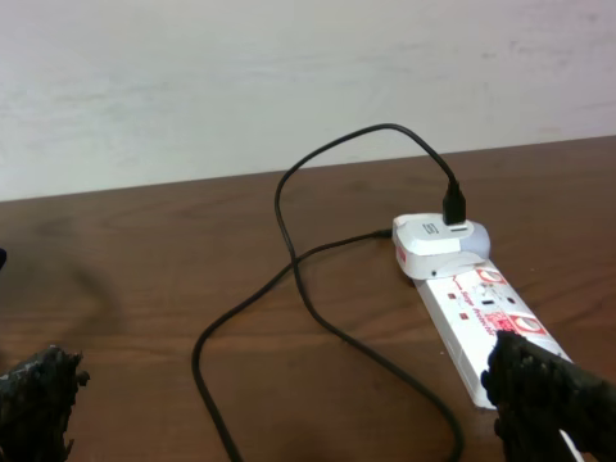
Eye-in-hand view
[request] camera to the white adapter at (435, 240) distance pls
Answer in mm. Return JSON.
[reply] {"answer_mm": 333}
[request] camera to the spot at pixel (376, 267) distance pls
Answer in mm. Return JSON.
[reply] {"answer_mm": 402}
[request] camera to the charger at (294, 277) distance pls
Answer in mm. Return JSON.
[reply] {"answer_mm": 397}
